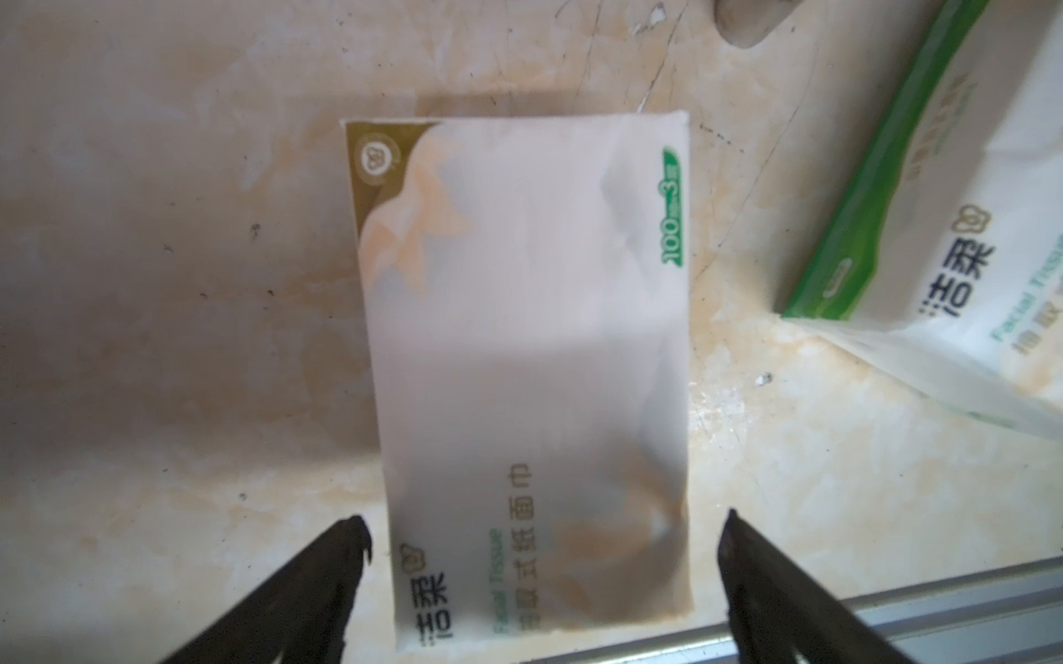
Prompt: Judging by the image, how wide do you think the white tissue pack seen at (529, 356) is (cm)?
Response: 8.0 centimetres

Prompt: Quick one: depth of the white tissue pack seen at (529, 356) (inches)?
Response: 3.7 inches

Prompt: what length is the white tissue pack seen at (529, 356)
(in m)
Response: 0.123 metres

